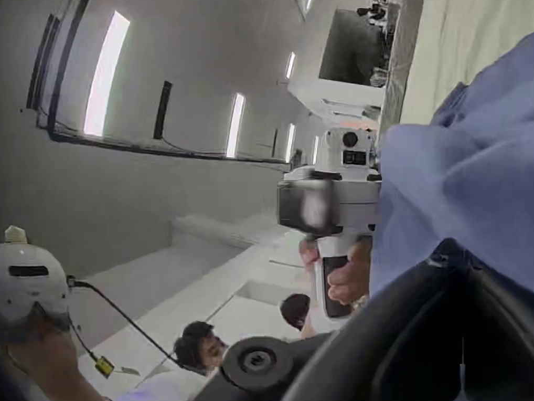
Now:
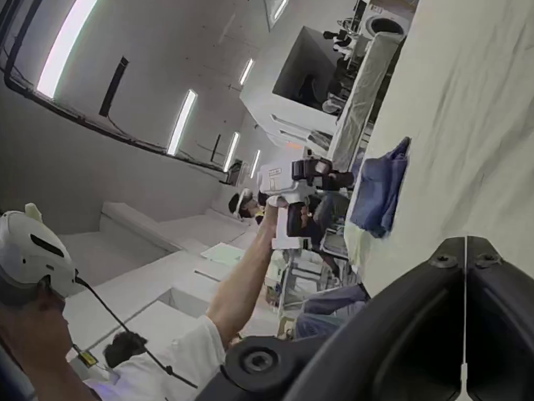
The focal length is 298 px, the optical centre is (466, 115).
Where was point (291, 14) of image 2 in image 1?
[321, 1]
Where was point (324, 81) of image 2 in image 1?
[367, 56]
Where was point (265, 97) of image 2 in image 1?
[313, 84]
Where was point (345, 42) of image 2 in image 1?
[380, 15]
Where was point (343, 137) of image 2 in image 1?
[387, 104]
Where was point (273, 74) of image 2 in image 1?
[316, 61]
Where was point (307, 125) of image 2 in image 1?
[358, 102]
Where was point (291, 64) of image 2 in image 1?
[332, 47]
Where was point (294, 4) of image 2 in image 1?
out of view
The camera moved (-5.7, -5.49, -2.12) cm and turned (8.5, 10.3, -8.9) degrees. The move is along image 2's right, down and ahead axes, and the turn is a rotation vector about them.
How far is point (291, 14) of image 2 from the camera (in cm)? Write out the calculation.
Match in image 1: (321, 1)
Lens distortion: too large to triangulate
Estimated depth ≈ 639.4 cm
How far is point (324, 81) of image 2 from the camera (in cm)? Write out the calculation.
Match in image 1: (367, 56)
Lens distortion: too large to triangulate
Estimated depth ≈ 698.9 cm
